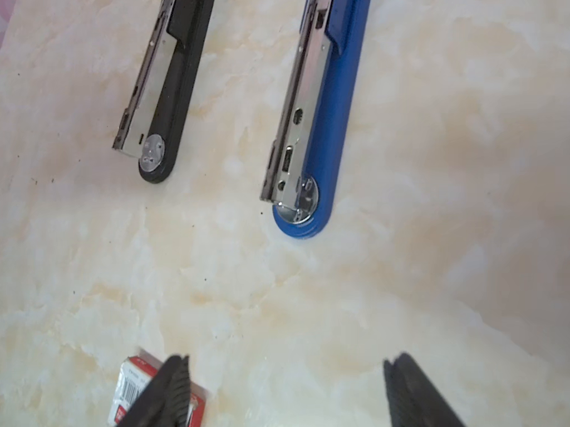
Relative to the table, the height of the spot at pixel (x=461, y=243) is zero millimetres.
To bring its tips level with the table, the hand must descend one hundred four millimetres.
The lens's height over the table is one hundred ninety-two millimetres.
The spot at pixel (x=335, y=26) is twenty-two millimetres above the table.
